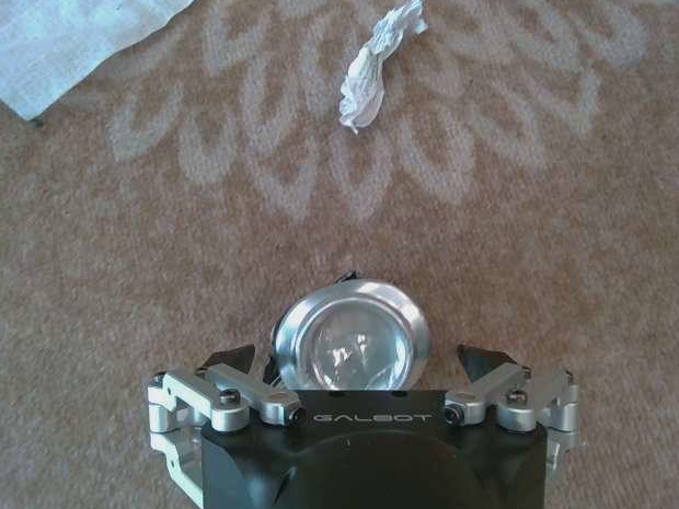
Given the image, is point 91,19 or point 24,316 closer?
point 24,316

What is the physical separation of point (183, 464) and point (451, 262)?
16.0 centimetres

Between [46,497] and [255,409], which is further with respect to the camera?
[46,497]

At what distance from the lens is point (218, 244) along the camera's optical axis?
236 millimetres

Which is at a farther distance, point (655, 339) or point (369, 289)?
point (655, 339)

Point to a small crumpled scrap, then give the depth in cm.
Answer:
[376, 66], 24.2 cm

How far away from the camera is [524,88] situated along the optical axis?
0.251 m

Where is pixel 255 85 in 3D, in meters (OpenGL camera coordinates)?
(-0.050, 0.100, -0.252)

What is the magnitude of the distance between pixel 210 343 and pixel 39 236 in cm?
11.5

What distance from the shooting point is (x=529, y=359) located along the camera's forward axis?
0.224 metres

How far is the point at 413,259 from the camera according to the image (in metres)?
0.234

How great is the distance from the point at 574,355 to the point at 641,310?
0.045 meters

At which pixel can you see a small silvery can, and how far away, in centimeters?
[354,342], 18.9 centimeters

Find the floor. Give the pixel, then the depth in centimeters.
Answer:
(562,264), 23.3 centimeters

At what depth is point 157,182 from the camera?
242mm

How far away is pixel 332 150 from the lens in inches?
9.66

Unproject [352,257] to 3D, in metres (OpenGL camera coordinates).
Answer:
(0.007, -0.002, -0.235)

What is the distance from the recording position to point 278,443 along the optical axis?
0.112 m

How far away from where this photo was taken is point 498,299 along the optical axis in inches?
9.04

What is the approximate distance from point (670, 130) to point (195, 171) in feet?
0.901
